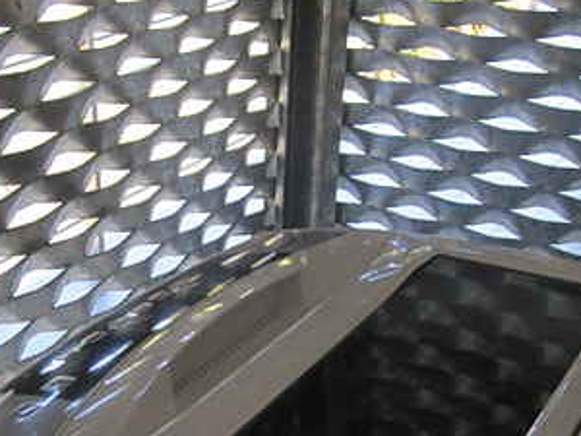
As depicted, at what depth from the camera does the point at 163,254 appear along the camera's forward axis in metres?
2.13

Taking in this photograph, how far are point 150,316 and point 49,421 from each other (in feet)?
0.89

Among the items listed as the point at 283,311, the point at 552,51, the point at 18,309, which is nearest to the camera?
the point at 283,311

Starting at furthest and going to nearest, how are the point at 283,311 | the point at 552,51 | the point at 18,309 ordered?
the point at 552,51, the point at 18,309, the point at 283,311

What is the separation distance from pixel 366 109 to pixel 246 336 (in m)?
1.08

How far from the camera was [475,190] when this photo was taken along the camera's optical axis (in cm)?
227

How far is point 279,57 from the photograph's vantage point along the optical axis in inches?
93.3

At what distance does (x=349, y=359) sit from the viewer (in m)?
1.33

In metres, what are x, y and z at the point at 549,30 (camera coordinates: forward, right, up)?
(2.09, 0.52, 0.37)

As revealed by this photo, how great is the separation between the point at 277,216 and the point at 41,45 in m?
0.97

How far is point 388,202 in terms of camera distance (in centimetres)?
239

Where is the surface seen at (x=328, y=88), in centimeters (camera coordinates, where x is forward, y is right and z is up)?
(236, 9, 30)

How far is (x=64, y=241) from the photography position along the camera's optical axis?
5.99ft

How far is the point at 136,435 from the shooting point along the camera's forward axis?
1122 mm

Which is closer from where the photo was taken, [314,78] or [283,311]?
[283,311]

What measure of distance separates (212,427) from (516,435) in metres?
0.35

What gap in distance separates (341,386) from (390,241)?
1.35 ft

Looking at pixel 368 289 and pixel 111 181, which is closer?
pixel 368 289

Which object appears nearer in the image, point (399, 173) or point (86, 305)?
point (86, 305)

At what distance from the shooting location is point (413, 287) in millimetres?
1528

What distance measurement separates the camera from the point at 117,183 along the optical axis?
1938mm

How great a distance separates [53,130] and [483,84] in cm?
94

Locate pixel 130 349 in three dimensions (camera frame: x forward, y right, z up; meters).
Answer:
(1.29, -0.21, -0.17)
